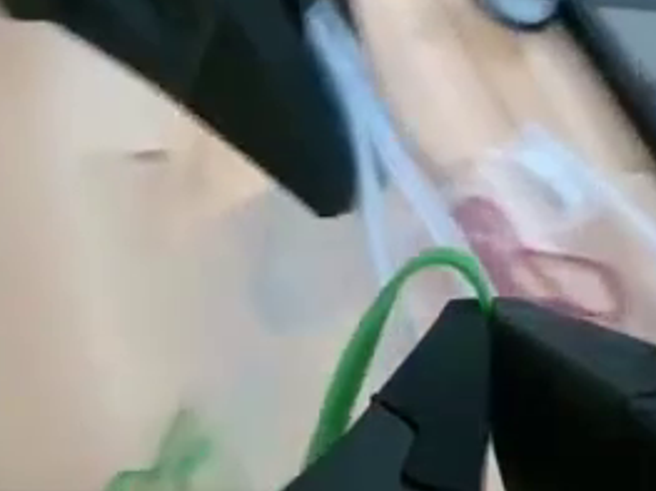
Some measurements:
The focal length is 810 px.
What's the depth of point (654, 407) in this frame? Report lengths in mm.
62 millimeters.
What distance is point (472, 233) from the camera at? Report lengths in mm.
421 millimeters.
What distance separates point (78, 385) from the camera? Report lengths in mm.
309 millimeters.
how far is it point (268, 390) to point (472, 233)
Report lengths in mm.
148 millimeters.
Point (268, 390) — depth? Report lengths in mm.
334 millimeters.
